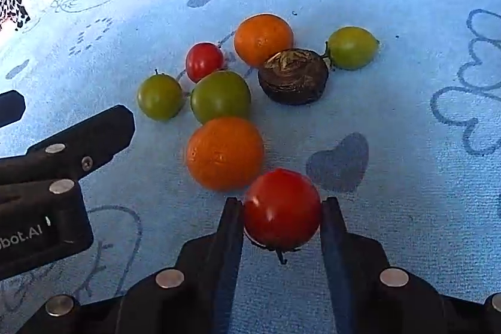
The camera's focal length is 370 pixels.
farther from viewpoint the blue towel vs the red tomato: blue towel
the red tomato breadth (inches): 1.0
